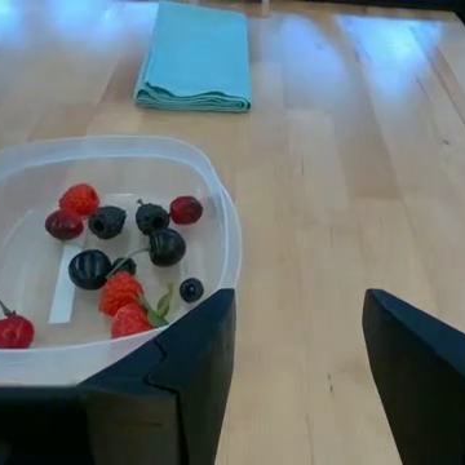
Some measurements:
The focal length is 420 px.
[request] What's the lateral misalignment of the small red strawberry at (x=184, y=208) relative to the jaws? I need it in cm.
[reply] I'd say 6.2 cm to the left.
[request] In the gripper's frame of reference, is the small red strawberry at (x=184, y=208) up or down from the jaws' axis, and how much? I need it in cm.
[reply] It's 2.8 cm down.
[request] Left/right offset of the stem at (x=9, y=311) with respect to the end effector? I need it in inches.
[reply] Should be 6.1 in to the left.
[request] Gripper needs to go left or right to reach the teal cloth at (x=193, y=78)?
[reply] Left.
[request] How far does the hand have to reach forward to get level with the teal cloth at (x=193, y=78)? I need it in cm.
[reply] Around 35.9 cm to go.
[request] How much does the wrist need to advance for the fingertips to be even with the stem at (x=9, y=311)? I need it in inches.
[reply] Something like 4.7 in.
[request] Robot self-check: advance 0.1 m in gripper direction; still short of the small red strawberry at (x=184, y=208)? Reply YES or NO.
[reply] YES.
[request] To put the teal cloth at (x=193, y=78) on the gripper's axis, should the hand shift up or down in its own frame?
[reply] Move up.
